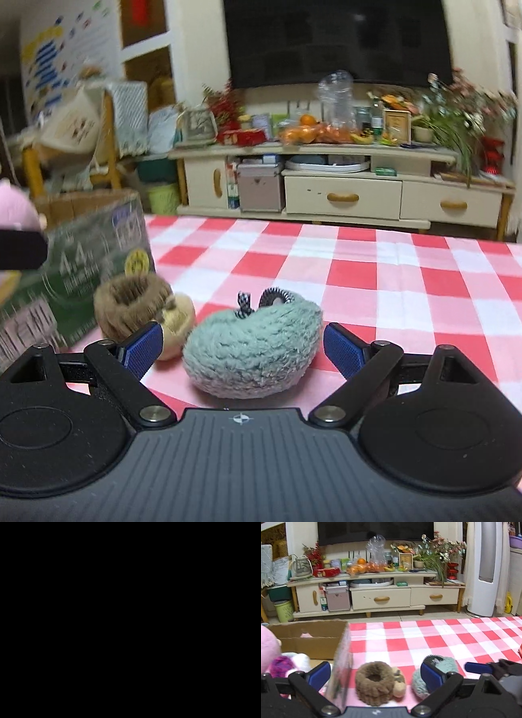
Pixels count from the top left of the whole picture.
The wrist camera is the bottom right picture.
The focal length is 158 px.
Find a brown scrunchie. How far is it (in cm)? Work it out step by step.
Pixel: (373, 682)
Edge pixels: (355, 684), (394, 684)
Span in the image = 394 - 355 = 39 px
Actual span ≈ 6.1 cm
Depth = focal length × actual span / span in the image = 158 × 6.1 / 39 = 24.7 cm
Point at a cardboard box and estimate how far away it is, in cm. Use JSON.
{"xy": [309, 641], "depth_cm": 31.8}
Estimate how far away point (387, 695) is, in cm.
23.5
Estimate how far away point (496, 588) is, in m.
1.179
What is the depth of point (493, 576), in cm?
113.7
